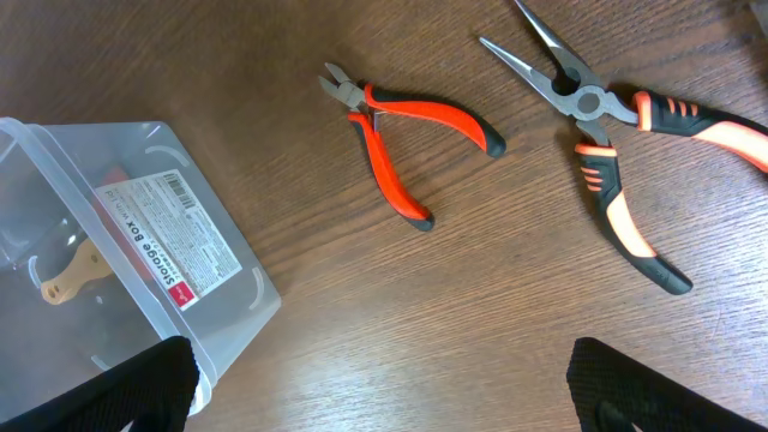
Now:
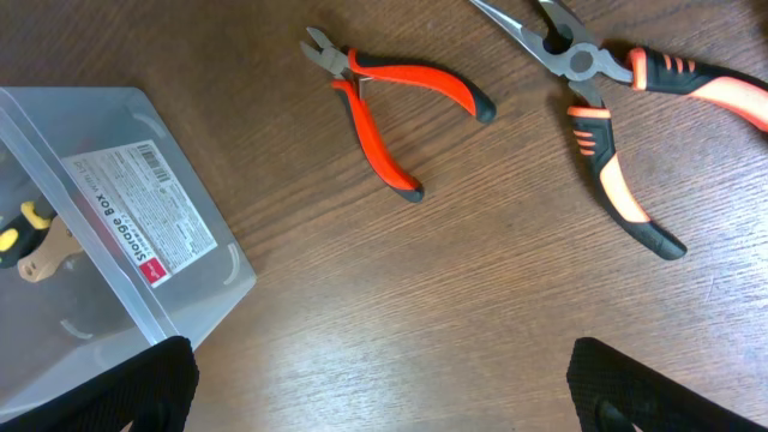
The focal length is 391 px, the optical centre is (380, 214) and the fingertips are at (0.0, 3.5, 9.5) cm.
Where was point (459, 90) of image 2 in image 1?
[470, 125]
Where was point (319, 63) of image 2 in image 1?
[336, 96]
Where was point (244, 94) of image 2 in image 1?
[262, 123]
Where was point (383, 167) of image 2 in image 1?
[394, 196]
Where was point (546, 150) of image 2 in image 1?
[554, 184]
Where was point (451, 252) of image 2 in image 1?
[460, 280]
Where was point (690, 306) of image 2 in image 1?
[697, 340]
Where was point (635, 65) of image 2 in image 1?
[640, 107]
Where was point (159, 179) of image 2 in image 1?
[184, 205]
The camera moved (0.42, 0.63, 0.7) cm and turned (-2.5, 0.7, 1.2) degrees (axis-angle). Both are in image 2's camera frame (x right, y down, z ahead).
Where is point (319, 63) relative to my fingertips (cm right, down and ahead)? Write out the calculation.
Match in image 1: (336, 96)
Lens distortion: small
With the camera's turn undone = (336, 96) rotated by (2.5, -0.7, -1.2) degrees = (328, 78)
Shift in y = 78 - 63 = 15 px
Pixels from centre = 78 - 214 = -136 px
Depth = (focal length * move down - pixels from centre * move ahead) / shift = (391 * 0.63 - (-136) * 0.7) / 15 = (246.33 - (-95.2)) / 15 = 341.53 / 15 = 22.8 cm
Right of the camera = (x - centre x) * depth / focal length = (319 - 380) * 22.8 / 391 = -3.6 cm
Down from the camera = (y - centre y) * depth / focal length = (63 - 214) * 22.8 / 391 = -8.8 cm
From the fingertips = (right, down, depth) - fingertips = (-3.6, -8.8, 22.8) - (0.0, 3.5, 9.5) = (-3.6, -12.3, 13.3) cm
Between the fingers? no
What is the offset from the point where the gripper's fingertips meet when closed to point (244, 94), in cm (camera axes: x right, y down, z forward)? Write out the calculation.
Match in image 1: (262, 123)
Lens distortion: small
With the camera's turn undone = (262, 123) rotated by (2.5, -0.7, -1.2) degrees = (253, 107)
Shift in y = 107 - 94 = 13 px
Pixels from centre = 107 - 214 = -107 px
Depth = (focal length * move down - pixels from centre * move ahead) / shift = (391 * 0.63 - (-107) * 0.7) / 13 = (246.33 - (-74.9)) / 13 = 321.23 / 13 = 24.7 cm
Right of the camera ≈ -8.7 cm
Down from the camera ≈ -7.7 cm
From the fingertips = (right, down, depth) - fingertips = (-8.7, -7.7, 24.7) - (0.0, 3.5, 9.5) = (-8.7, -11.2, 15.2) cm
Between the fingers? no
